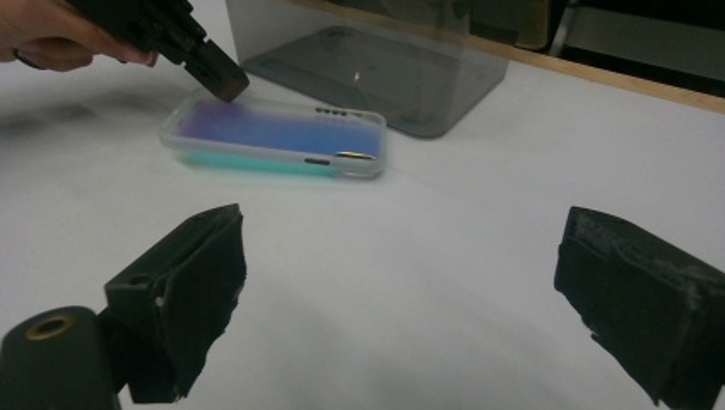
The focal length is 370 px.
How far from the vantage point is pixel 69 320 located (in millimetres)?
59

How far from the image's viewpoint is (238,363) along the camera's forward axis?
6.15 inches

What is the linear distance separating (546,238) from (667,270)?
0.515ft

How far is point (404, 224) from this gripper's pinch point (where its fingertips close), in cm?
10.6

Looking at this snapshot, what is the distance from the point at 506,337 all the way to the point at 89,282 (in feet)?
0.665

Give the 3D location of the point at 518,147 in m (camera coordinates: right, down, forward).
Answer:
(0.118, -0.043, 0.278)

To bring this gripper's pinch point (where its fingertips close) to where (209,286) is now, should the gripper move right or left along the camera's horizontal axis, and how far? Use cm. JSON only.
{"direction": "left", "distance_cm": 3.9}

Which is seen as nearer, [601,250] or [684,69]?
[601,250]

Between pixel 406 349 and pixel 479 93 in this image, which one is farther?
pixel 479 93

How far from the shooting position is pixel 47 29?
0.721ft

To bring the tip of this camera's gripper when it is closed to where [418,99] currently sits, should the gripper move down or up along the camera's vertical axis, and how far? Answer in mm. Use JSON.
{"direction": "up", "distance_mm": 80}

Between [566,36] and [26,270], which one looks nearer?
[26,270]

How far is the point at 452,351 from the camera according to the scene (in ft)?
0.531

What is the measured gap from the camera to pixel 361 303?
179mm

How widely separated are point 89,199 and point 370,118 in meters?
0.198

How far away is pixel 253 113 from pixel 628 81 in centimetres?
41.6

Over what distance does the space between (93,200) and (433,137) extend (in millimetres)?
231

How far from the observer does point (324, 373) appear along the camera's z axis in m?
0.154

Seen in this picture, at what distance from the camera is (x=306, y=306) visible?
17.6 centimetres

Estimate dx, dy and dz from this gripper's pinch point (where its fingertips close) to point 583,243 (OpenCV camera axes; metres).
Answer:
(0.040, 0.002, -0.031)

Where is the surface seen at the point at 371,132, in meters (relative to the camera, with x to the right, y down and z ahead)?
(0.008, -0.055, 0.286)

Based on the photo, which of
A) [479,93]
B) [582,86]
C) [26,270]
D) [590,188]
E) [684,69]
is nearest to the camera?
[26,270]

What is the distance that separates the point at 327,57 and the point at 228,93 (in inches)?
3.15

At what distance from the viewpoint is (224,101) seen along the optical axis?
27.8 centimetres

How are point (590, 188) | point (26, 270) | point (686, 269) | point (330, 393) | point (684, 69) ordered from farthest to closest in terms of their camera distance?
point (684, 69) → point (590, 188) → point (26, 270) → point (330, 393) → point (686, 269)

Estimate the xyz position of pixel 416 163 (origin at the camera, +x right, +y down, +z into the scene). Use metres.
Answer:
(0.038, -0.029, 0.261)

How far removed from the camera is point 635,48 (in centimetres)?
142.1
